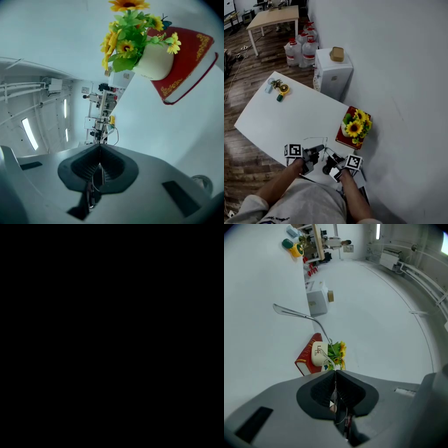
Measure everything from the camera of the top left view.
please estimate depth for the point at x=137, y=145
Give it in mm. 283 mm
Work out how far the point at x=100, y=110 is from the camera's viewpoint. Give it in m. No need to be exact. 2.59 m
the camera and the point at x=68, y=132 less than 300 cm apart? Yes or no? no
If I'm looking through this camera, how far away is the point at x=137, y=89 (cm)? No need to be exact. 35 cm
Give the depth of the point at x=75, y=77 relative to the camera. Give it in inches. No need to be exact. 117 in
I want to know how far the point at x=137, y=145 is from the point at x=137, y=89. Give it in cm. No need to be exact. 28 cm
